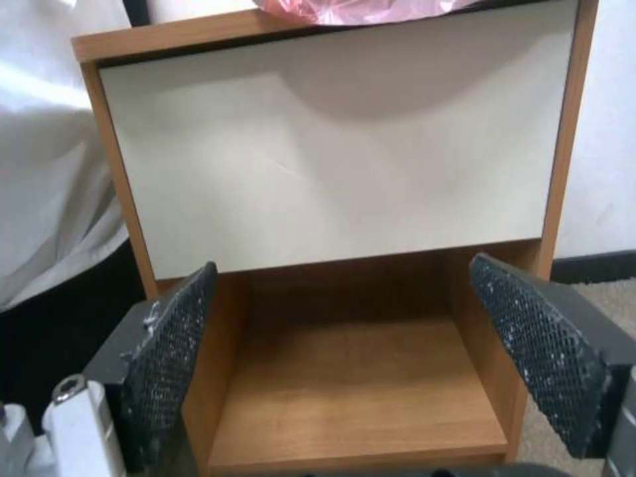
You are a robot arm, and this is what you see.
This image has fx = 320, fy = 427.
how far away is the point at (x=445, y=452) from the point at (x=177, y=227)
Answer in mm.
=> Best guess: 371 millimeters.
which of the point at (x=445, y=452) and the point at (x=42, y=257) does the camera see from farther away
=> The point at (x=445, y=452) is further away.
Judge whether the point at (x=419, y=165) lies more than 200 millimeters away from the camera. Reply YES or NO.
=> YES
Tell me the distance from the camera to the point at (x=22, y=68). Answer in mm.
=> I'd say 272 millimeters.
In this picture, how far from the camera is the point at (x=317, y=246) (mm)?
=> Looks like 299 millimeters.
What's the z-distance of the point at (x=102, y=71) from the camera (mm)?
=> Looks like 252 millimeters.
